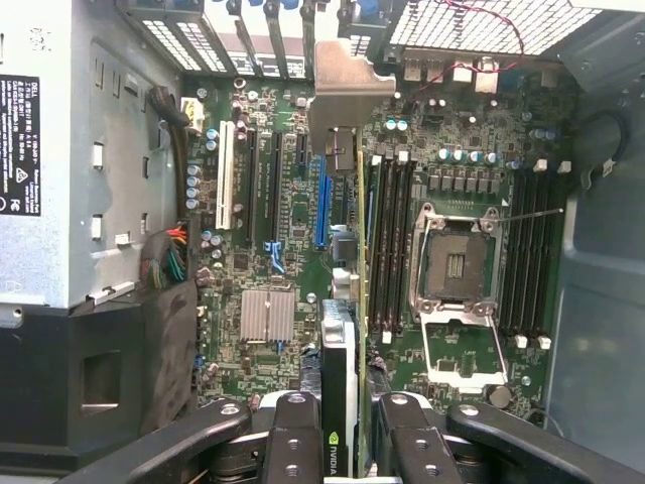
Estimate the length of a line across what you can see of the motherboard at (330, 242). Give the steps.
Real span ≈ 30.5 cm
Edge pixels: (202, 242), (559, 242)
Apparent span = 559 - 202 = 357 px
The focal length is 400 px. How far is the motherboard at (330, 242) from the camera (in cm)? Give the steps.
Depth = focal length × real span / apparent span = 400 × 30.5 / 357 = 34.2 cm
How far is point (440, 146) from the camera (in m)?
0.33
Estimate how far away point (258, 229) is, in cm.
33.5
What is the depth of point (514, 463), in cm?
8.8
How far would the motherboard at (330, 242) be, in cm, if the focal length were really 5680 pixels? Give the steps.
Depth = focal length × real span / apparent span = 5680 × 30.5 / 357 = 485.3 cm
